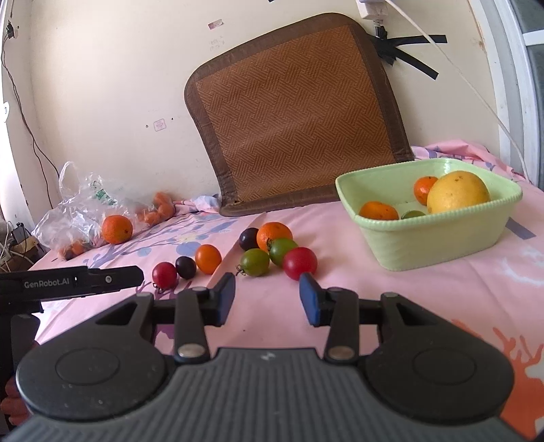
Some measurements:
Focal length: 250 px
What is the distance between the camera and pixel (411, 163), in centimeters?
Roughly 28.9 cm from the viewpoint.
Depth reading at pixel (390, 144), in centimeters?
Estimated at 41.0 cm.
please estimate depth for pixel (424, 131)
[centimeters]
It's about 40.2 cm away.
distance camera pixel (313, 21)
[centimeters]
Roughly 35.5 cm.
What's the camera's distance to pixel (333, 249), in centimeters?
About 24.9 cm from the camera.
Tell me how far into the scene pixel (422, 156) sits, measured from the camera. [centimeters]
The camera is 39.3 cm from pixel (422, 156).
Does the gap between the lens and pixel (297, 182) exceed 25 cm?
yes
